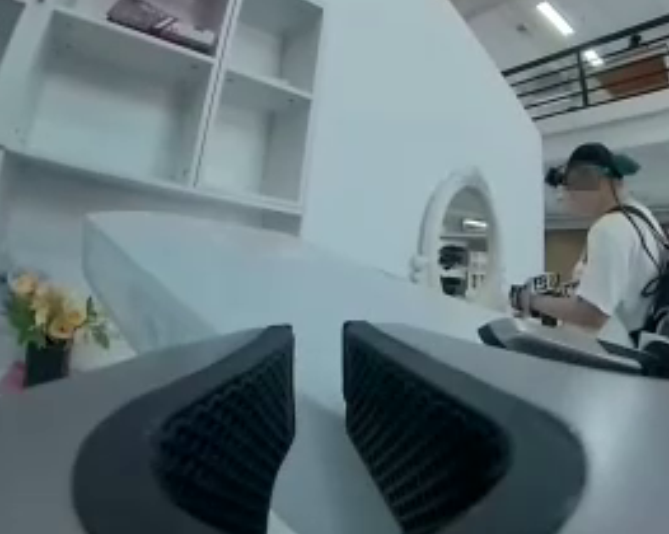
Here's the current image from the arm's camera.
**How much distance separates the camera from the spot at <202, 24>?**
Approx. 0.95 metres.

**What's nearer the camera in this picture, the spot at <428, 174> or the spot at <558, 85>?**
The spot at <428, 174>.

**What depth does the camera see the spot at <367, 8> at?**
Approx. 1.40 metres.

**How far are the spot at <428, 174> and the spot at <441, 120> from each other?**
Approx. 0.29 metres.

**How far off is the spot at <29, 240> from whoever took this picture?**
Approx. 0.82 metres.

